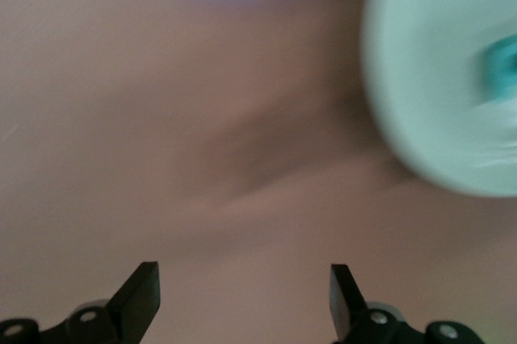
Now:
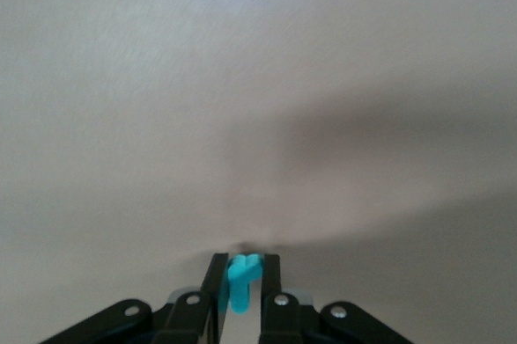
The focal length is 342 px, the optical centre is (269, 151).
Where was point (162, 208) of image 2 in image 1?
[71, 287]
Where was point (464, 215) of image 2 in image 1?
[261, 252]
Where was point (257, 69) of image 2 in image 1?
[92, 207]
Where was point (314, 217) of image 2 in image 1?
[171, 272]
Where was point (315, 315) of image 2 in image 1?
on the gripper
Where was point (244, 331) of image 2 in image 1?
[157, 331]
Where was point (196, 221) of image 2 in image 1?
[98, 289]
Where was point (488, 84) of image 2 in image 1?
[246, 187]
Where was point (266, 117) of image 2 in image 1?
[112, 230]
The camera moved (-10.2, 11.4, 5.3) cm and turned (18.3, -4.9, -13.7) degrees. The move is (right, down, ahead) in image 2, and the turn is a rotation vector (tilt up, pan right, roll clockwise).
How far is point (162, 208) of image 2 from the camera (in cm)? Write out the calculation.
Match in image 1: (71, 287)
Lens distortion: small
Corrected for the turn = (71, 287) rotated by (-18.3, 4.9, 13.7) degrees = (35, 365)
Disparity in y = 365 − 208 = 157 px
Pixels from centre = 365 − 151 = 214 px
Depth = (focal length × move down − pixels from centre × move ahead) / disparity = (342 × 11.4 − 214 × 5.3) / 157 = (3898.8 − 1134.2) / 157 = 2764.6 / 157 = 17.6 cm
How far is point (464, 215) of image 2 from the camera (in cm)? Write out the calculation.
Match in image 1: (261, 252)
Lens distortion: small
Corrected for the turn = (261, 252) rotated by (-18.3, 4.9, 13.7) degrees = (249, 385)
Disparity in x = 249 − 464 = -215 px
Pixels from centre = 249 − 269 = -20 px
Depth = (focal length × move right − pixels from centre × move ahead) / disparity = (342 × (-10.2) − (-20) × 5.3) / (-215) = (-3488.4 − (-106)) / (-215) = -3382.4 / (-215) = 15.7 cm
